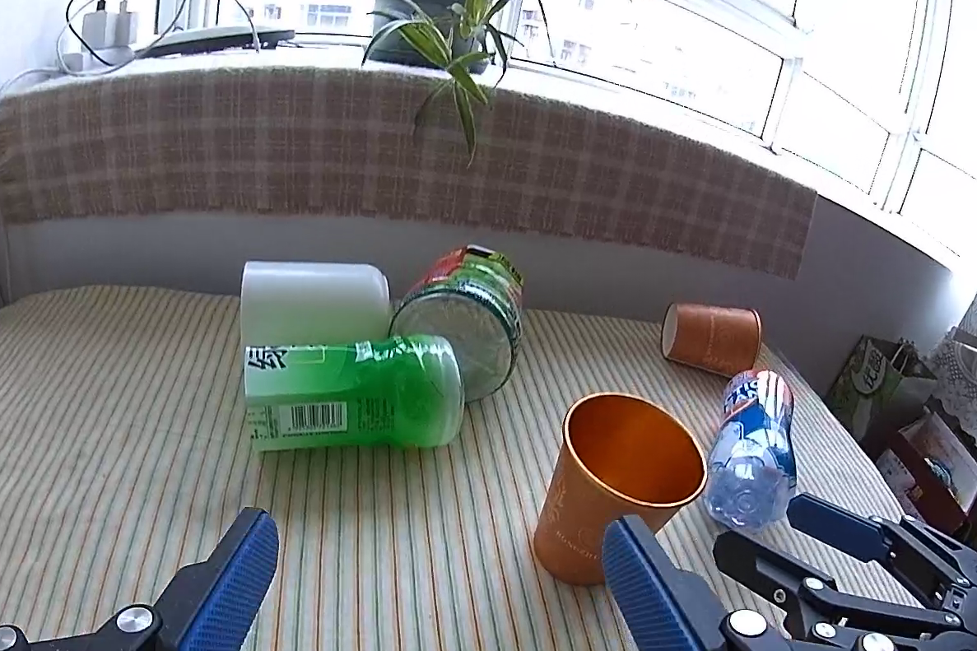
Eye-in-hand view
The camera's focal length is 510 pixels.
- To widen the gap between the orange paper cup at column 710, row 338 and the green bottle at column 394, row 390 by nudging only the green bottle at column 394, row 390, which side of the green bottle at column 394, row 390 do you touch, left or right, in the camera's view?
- right
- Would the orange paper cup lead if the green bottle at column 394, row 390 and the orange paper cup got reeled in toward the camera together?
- no
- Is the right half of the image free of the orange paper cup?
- no
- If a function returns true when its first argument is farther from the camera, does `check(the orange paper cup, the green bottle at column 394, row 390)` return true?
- yes
